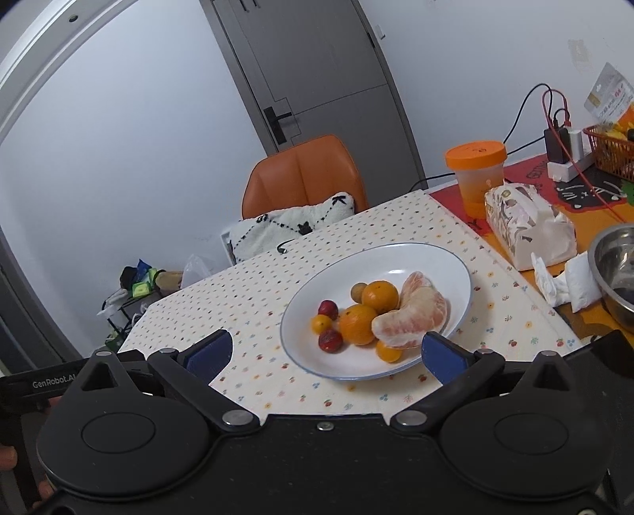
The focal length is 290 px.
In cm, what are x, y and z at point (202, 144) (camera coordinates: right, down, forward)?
(-74.3, -70.8, 158.1)

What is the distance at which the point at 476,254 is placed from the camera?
1.106 feet

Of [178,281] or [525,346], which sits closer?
[525,346]

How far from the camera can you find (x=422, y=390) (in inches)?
8.75

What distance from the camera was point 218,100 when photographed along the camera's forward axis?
1.48m

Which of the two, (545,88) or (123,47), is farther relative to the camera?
(123,47)

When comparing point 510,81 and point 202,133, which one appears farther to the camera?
point 202,133

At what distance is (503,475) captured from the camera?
0.03 meters

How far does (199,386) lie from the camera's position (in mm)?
67

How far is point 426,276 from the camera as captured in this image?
0.33 m

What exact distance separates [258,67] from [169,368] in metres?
1.80

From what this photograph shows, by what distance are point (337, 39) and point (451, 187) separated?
143.2cm

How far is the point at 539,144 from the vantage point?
66.9cm

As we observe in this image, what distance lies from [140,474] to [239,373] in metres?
0.32

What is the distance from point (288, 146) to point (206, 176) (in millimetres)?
540

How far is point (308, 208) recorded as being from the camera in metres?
0.96

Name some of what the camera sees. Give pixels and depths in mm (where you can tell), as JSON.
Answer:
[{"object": "steel bowl", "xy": [614, 269]}, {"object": "floral tissue pack", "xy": [527, 226], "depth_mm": 263}, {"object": "orange-lidded cup", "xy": [476, 174], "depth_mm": 379}, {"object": "white oval plate", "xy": [416, 258], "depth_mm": 344}]

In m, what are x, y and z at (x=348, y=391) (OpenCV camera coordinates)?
(0.020, 0.118, 0.252)
